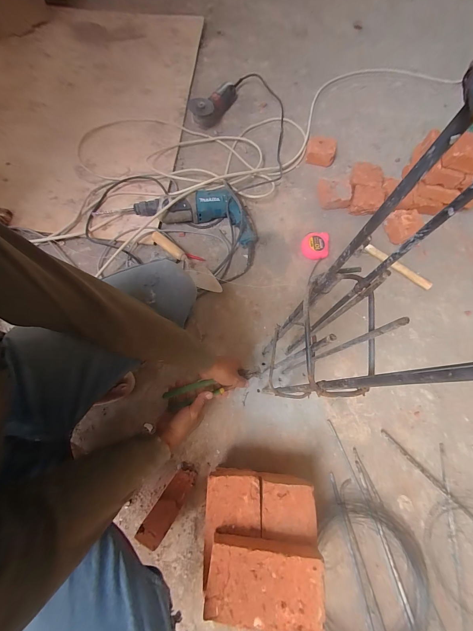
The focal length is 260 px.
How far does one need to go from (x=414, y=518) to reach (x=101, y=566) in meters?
0.683

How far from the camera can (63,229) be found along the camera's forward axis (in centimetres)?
82.0

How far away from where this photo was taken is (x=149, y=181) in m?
0.863

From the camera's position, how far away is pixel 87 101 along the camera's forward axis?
1.025 m

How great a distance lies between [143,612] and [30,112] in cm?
150.6

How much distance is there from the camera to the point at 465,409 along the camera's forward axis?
724mm

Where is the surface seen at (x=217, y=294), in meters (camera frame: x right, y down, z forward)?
(-0.057, -0.065, 0.782)

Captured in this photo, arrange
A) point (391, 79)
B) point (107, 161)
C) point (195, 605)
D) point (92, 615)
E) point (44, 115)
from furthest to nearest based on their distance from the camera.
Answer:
1. point (391, 79)
2. point (44, 115)
3. point (107, 161)
4. point (195, 605)
5. point (92, 615)

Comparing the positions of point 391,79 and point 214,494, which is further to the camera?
point 391,79

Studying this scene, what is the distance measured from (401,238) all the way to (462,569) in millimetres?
873

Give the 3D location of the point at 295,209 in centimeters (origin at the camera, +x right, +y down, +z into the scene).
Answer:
(20.6, -37.1, 90.1)

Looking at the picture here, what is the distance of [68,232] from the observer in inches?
32.04

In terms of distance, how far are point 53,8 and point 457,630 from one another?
2553 millimetres

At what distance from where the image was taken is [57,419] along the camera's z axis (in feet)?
1.416

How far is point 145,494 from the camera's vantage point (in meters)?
0.626

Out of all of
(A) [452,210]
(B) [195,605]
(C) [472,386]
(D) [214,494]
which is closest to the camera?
(A) [452,210]

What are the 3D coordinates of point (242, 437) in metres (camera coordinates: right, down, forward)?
(0.016, 0.320, 0.672)

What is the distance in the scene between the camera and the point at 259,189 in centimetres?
90.6

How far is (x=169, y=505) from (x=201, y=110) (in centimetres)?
120.4

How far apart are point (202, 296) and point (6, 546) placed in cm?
61.0

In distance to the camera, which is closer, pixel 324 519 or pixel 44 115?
pixel 324 519

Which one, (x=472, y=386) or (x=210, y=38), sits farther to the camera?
(x=210, y=38)

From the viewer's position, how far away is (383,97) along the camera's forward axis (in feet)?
3.532
